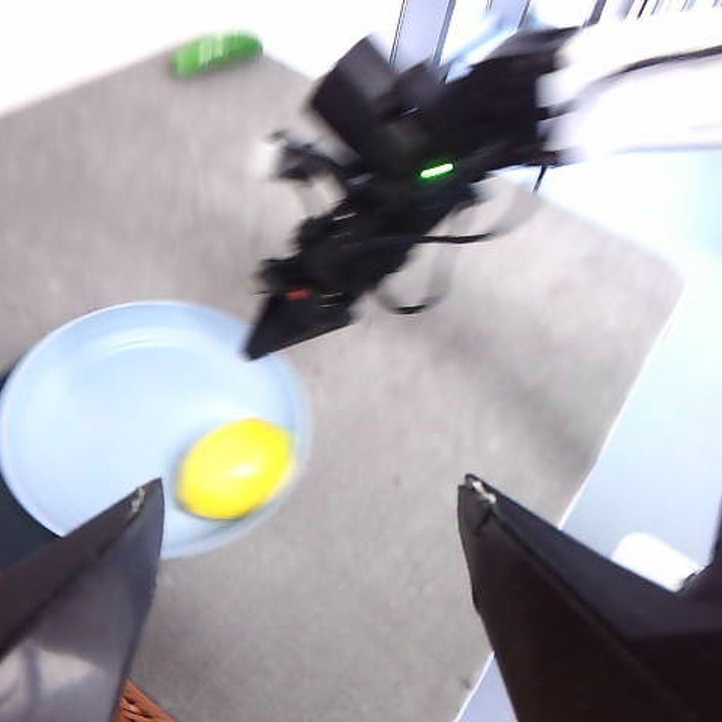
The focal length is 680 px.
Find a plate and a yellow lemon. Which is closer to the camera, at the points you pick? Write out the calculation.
Plate: at (103, 406), depth ≈ 57.6 cm
Yellow lemon: at (233, 470), depth ≈ 50.5 cm
Compare the depths: 50.5 < 57.6
Answer: yellow lemon
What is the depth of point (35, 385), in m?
0.57
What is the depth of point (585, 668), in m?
0.09
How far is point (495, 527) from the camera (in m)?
0.11
